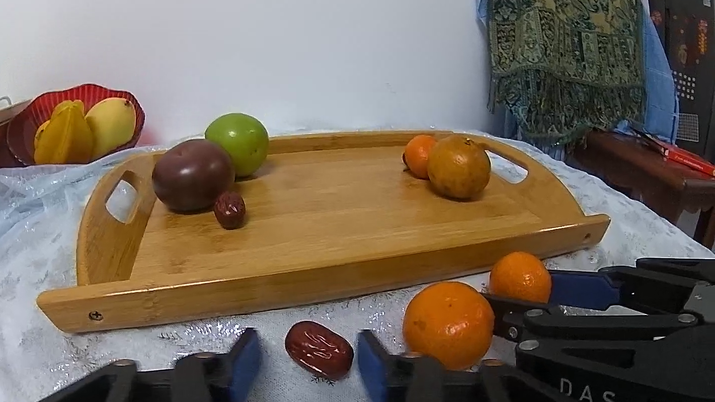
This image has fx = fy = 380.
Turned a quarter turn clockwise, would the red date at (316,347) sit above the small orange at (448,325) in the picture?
yes
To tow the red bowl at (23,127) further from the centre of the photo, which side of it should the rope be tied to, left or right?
left
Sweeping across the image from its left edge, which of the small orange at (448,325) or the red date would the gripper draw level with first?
the red date
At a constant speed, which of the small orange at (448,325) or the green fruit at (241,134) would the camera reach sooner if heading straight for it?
the small orange
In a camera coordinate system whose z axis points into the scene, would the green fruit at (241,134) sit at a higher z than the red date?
yes
